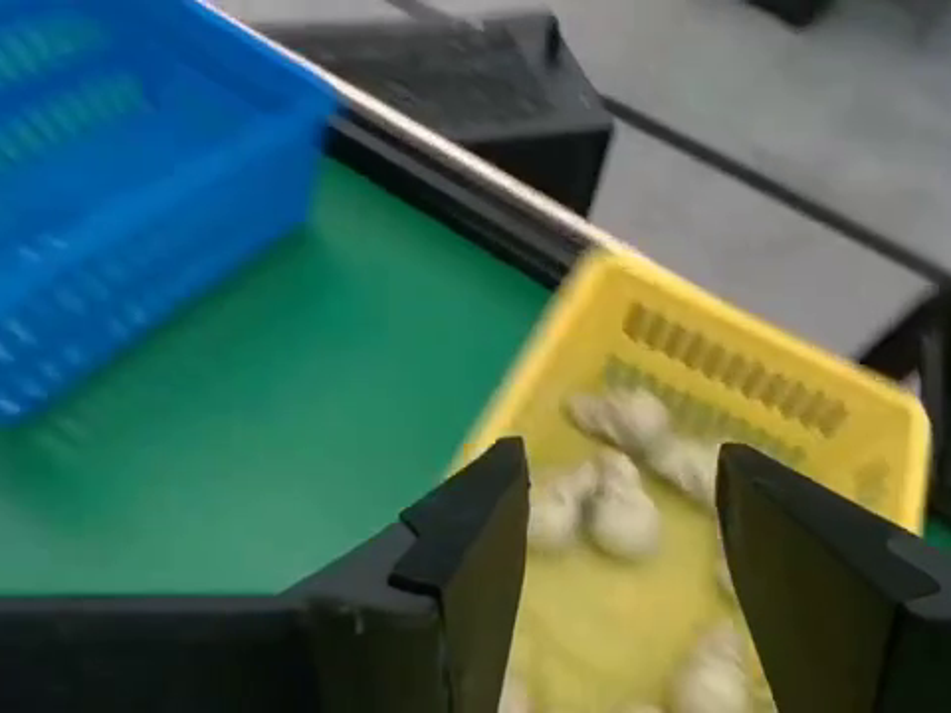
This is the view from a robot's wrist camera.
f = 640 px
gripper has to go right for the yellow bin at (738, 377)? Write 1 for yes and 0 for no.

1

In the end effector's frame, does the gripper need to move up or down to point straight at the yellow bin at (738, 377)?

down

